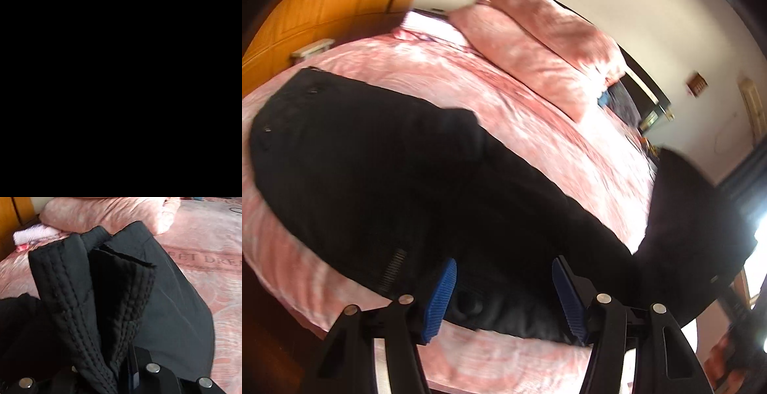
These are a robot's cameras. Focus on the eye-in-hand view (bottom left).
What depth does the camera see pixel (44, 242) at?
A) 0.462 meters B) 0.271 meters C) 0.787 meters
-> C)
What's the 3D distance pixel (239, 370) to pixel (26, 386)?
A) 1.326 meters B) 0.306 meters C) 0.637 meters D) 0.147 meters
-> B)
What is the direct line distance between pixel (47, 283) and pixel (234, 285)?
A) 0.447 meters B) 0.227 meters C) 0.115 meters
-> A)
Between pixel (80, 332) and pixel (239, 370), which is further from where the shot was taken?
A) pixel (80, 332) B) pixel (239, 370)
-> B)
